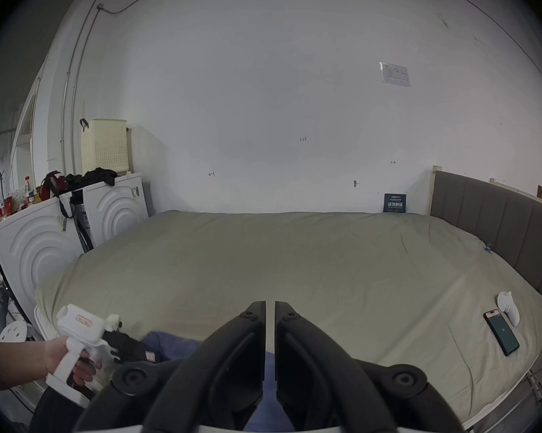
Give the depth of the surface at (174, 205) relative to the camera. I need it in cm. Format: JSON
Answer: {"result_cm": 139.8}
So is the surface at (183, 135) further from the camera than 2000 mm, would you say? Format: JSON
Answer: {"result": false}
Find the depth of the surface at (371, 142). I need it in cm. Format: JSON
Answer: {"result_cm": 103.5}
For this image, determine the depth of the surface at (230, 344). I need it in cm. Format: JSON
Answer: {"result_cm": 6.3}
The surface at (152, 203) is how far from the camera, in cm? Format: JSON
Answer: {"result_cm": 143.6}
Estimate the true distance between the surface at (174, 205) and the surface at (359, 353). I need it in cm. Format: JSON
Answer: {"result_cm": 152.1}
